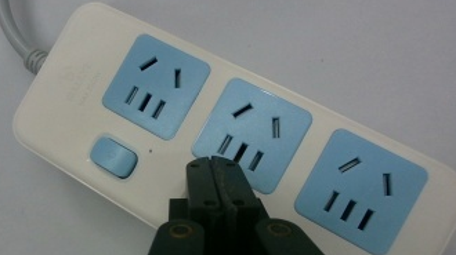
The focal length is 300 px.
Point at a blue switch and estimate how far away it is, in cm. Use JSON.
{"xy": [112, 156], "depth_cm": 11.6}
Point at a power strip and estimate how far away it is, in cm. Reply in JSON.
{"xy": [138, 104], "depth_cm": 11.8}
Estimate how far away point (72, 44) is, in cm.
12.6
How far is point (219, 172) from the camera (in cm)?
8.7
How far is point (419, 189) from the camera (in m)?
0.100
